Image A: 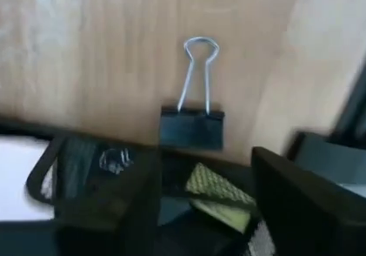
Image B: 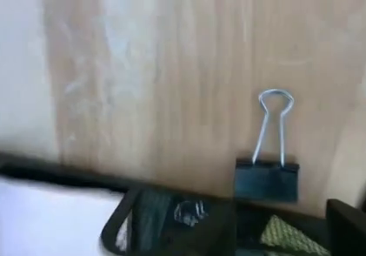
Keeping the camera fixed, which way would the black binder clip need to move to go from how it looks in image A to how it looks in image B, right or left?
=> right
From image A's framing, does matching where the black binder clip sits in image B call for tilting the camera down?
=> no
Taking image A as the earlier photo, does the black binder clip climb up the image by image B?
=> no
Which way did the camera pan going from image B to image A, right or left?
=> right
